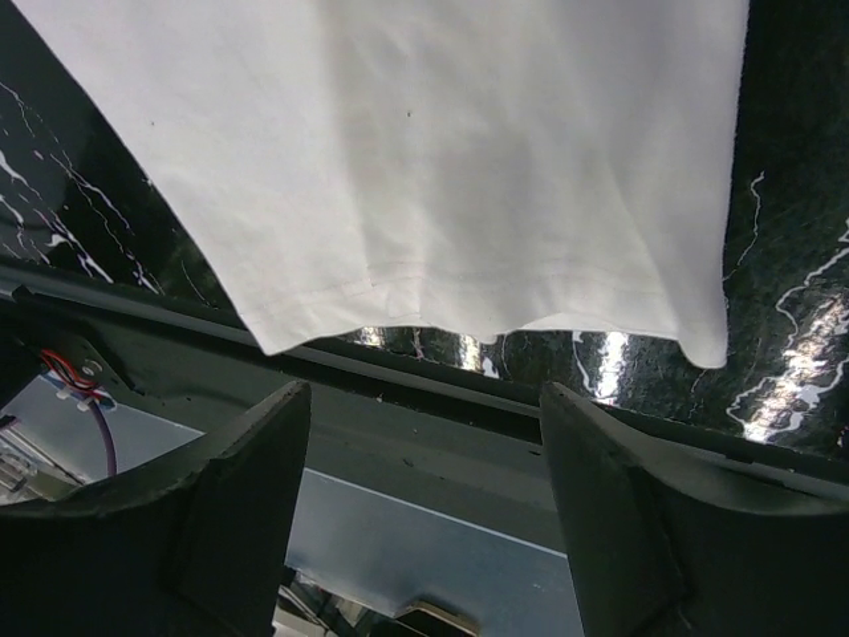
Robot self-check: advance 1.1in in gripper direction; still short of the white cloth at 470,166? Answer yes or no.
yes
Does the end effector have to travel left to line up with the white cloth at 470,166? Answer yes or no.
no
